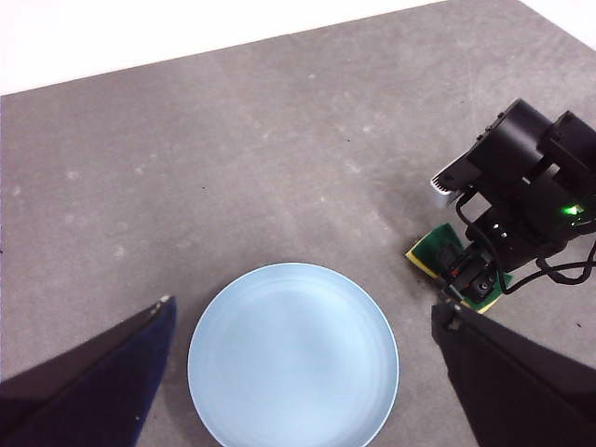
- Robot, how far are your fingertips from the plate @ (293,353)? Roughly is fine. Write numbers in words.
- thirty-one centimetres
